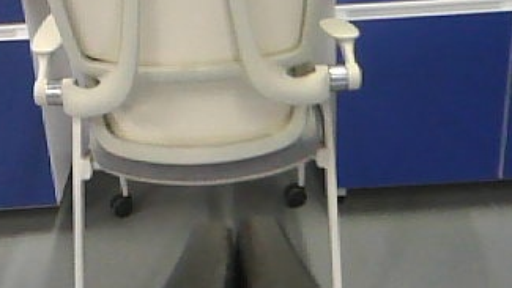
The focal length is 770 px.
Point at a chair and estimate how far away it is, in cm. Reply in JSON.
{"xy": [181, 49], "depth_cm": 119.8}
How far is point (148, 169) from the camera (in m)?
1.346
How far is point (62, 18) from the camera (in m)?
1.206
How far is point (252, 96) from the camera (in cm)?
126.7
